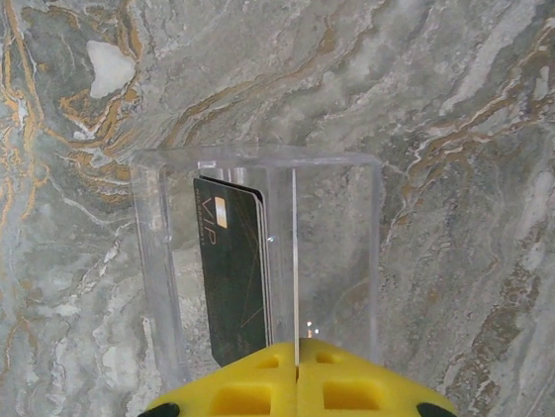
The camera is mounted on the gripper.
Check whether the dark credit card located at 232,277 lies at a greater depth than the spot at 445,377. no
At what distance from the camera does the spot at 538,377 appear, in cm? 23.2 cm
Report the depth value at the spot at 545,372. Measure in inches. 9.2 in
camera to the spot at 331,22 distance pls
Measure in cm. 16.5 cm
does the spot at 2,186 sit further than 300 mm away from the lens no
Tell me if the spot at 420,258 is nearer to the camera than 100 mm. no
